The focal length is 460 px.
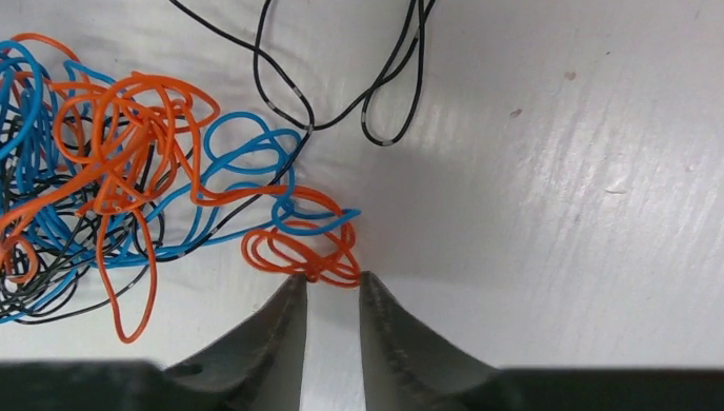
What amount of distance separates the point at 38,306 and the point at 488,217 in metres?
0.19

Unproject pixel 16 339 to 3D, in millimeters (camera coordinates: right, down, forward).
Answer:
(-166, 64, 204)

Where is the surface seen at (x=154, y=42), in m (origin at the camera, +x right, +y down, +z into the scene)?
(-0.074, -0.057, 0.159)

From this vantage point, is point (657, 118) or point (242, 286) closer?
point (657, 118)

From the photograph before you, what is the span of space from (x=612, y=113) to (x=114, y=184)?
14.9cm

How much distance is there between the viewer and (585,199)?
137mm

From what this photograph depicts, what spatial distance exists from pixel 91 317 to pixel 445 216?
159 mm

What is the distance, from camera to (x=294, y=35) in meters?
0.15

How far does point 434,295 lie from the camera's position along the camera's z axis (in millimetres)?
153

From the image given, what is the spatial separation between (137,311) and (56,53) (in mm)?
106

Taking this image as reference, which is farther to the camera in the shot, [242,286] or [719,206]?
[242,286]

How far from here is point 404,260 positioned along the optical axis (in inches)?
6.04

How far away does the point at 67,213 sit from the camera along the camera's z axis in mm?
157

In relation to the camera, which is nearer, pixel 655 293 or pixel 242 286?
pixel 655 293

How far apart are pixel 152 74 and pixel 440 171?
0.11 m

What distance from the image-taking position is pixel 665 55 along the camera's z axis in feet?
0.41

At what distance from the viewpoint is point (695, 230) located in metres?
0.13

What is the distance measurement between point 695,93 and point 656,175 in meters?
0.02

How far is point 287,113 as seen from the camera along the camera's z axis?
0.15 m

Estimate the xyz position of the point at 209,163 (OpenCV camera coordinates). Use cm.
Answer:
(-5.5, -1.5, 16.2)

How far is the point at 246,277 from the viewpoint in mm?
169
